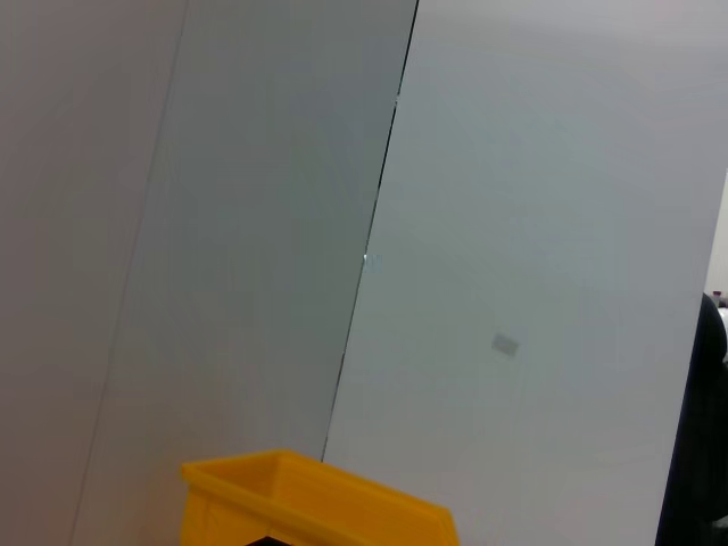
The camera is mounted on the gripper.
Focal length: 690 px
Point [254, 217] has a depth from the camera of six hundred sixty-seven millimetres.
The distance from the camera to point [190, 170] comes out to five hundred seventy-six millimetres.
Seen from the camera, point [175, 21] lies at a depth of five hundred thirty-four millimetres.
The straight-line distance between point [524, 200] and point [248, 477] is four hundred sixty-two millimetres.
Between point [524, 200] and point [248, 477], the one more in the foreground is point [248, 477].
The camera sees point [349, 317] at a depth of eight hundred ninety-three millimetres.
